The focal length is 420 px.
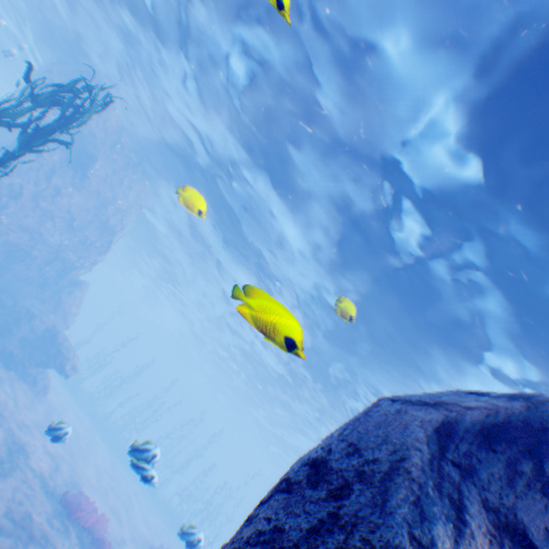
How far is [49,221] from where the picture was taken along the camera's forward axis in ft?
77.3

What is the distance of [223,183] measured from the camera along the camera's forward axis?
19.9 metres

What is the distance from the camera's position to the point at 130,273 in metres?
55.5

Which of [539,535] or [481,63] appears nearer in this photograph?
[539,535]

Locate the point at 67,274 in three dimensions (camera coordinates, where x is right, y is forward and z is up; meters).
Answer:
(-12.79, 25.65, 0.01)

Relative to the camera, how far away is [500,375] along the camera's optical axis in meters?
13.4

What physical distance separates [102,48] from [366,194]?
1667 centimetres

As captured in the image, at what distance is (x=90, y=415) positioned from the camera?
37.6 m

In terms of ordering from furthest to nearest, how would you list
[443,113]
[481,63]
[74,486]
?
[74,486]
[443,113]
[481,63]

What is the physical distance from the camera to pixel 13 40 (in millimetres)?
32039

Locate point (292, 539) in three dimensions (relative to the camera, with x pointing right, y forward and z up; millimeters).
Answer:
(105, 2517, -1569)

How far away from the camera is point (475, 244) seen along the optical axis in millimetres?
11106

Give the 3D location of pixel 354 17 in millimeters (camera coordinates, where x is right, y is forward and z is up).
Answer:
(1850, 9796, 5971)

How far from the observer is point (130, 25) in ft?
57.6

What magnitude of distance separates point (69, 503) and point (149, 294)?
41379mm

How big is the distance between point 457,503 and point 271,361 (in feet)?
94.2

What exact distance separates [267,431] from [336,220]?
128 feet

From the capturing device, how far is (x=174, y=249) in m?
32.9

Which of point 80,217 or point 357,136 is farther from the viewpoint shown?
point 80,217

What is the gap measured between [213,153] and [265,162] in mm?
3711

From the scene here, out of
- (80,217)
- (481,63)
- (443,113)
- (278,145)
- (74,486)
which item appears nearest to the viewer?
(481,63)

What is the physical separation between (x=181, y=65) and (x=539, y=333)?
1540 cm

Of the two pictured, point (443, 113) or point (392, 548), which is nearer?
point (392, 548)
